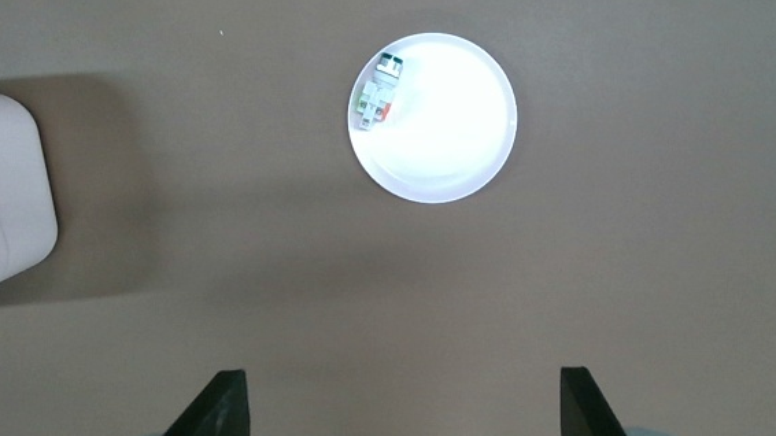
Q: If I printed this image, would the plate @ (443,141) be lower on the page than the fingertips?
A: no
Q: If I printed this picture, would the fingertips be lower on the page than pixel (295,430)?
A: no
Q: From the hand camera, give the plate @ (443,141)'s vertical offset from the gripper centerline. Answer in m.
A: up by 0.058
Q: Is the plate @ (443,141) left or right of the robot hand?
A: right
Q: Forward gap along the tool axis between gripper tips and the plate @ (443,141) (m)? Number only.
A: 0.442
